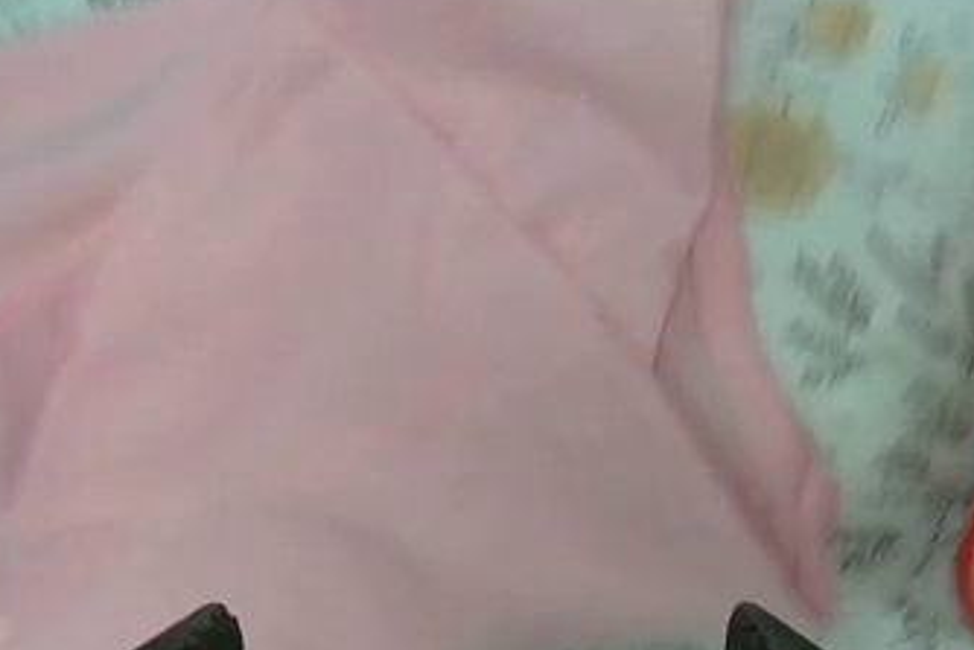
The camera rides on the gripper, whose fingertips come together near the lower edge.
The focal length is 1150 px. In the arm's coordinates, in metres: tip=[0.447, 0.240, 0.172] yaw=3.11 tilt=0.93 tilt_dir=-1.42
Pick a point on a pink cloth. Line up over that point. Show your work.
Pink cloth: at (301, 295)
Spot straight below the gripper: (629, 579)
Offset right in the picture ≈ -0.095 m
Offset up in the picture ≈ 0.079 m
Picture right, in the arm's axes = (cos(yaw), sin(yaw)) = (cos(3.11), sin(3.11)) = (-1.000, 0.032)
Picture up, in the arm's axes = (-sin(yaw), cos(yaw)) = (-0.032, -1.000)
Move = offset right × picture right + offset up × picture up = -0.095 × (-1.000, 0.032) + 0.079 × (-0.032, -1.000) = (0.092, -0.082) m
Target = tip + move = (0.447, 0.240) + (0.092, -0.082) = (0.539, 0.158) m
Length of the move = √(0.092² + (-0.082)²) = 0.123 m
Lined up before the move (within 0.02 m)? 0.123 ≥ 0.02, so no
